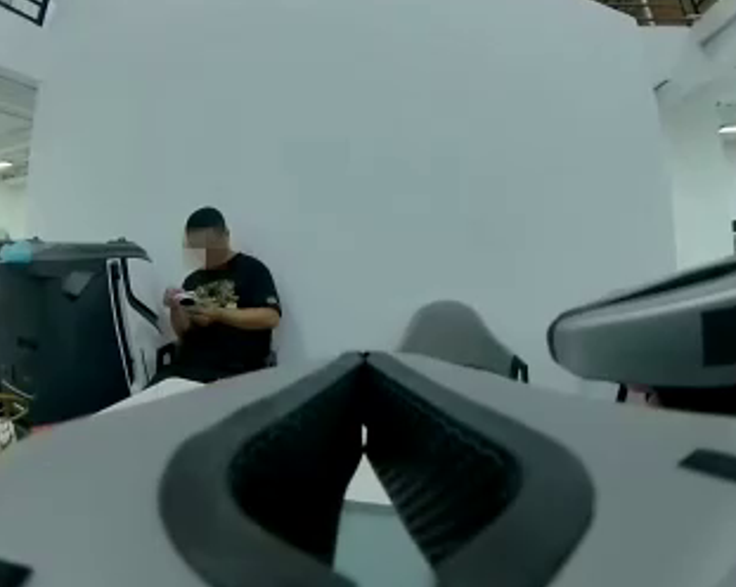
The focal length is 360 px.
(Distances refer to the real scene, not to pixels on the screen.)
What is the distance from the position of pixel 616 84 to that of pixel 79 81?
10.638ft

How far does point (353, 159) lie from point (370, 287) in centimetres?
57.2

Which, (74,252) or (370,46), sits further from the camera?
(370,46)

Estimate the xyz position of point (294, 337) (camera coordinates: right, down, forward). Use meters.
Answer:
(-0.337, 0.210, 1.699)

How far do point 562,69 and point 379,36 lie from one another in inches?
34.05

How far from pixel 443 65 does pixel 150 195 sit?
168.6cm

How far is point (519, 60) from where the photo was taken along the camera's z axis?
127.3cm

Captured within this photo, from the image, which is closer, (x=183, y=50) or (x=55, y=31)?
(x=183, y=50)

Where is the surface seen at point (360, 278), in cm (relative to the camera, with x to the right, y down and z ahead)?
(-3.1, -6.5, 158.8)

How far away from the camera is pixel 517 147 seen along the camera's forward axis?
136.2 cm

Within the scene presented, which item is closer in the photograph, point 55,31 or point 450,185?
point 450,185

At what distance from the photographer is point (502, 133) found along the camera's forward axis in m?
1.359

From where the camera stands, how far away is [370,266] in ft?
5.157

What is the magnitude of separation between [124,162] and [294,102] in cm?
113.0

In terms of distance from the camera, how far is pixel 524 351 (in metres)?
1.527

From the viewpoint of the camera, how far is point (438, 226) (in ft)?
4.878

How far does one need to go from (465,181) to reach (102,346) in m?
1.673

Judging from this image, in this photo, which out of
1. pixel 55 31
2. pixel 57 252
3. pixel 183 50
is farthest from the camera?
pixel 55 31

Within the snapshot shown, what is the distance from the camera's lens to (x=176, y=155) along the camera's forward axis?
1658 millimetres

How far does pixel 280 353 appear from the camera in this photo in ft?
5.678

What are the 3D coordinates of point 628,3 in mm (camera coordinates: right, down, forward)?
(2724, -2659, 2312)

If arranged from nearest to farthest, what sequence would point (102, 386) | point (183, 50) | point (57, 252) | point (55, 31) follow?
point (57, 252)
point (102, 386)
point (183, 50)
point (55, 31)

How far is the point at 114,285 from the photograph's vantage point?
4.441ft
